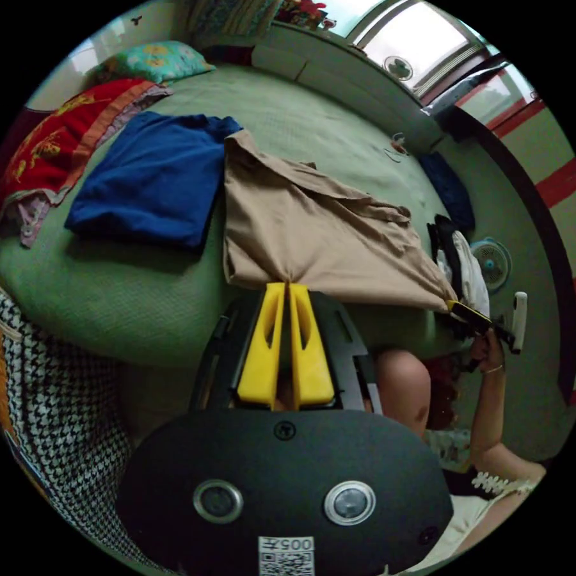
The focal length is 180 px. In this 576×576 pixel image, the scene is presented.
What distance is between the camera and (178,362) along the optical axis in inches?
10.06

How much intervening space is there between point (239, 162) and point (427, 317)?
66.6cm

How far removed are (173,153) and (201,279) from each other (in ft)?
0.86

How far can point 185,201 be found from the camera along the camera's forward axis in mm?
249

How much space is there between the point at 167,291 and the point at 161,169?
0.22 meters

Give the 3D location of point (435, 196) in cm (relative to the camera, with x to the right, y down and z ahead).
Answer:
(114.8, -72.5, 101.5)

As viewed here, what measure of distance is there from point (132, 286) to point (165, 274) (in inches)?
2.34

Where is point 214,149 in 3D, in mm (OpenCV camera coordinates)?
(-149, -285, 288)

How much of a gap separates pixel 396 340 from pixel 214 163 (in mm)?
574

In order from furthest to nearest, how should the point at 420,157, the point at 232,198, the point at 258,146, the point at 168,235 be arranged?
the point at 420,157, the point at 258,146, the point at 232,198, the point at 168,235

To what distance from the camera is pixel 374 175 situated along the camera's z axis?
59.1 centimetres

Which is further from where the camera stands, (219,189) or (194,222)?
(219,189)

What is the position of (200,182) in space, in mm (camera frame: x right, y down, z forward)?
(-155, -188, 265)

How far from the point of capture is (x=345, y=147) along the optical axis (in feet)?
1.93

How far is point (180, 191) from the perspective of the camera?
24.9 centimetres

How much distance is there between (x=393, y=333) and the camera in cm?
40.1

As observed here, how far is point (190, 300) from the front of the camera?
25.8cm

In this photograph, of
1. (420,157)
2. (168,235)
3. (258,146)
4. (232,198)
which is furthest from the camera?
(420,157)

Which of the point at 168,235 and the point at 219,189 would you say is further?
the point at 219,189

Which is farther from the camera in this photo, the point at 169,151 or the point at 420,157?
the point at 420,157

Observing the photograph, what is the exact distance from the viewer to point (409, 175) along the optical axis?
86.7 cm

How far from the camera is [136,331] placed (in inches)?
8.58

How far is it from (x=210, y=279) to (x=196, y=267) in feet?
0.10
